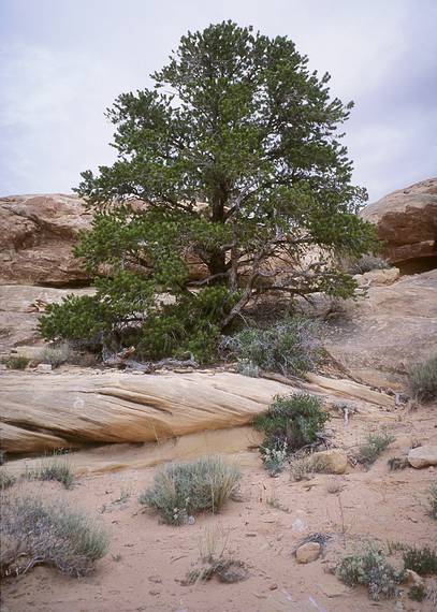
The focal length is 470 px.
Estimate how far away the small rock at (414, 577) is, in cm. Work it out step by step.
Endpoints: (405, 578), (422, 578)
True span ≈ 12.6 cm
Span in the image = 422 - 405 = 17 px
Depth = focal length · true span / span in the image = 470 · 12.6 / 17 = 348.4 cm
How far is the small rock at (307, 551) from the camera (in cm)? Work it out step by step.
Endpoints: (295, 552), (320, 552)
True span ≈ 20.6 cm
Span in the image = 320 - 295 = 25 px
Depth = focal length · true span / span in the image = 470 · 20.6 / 25 = 387.3 cm
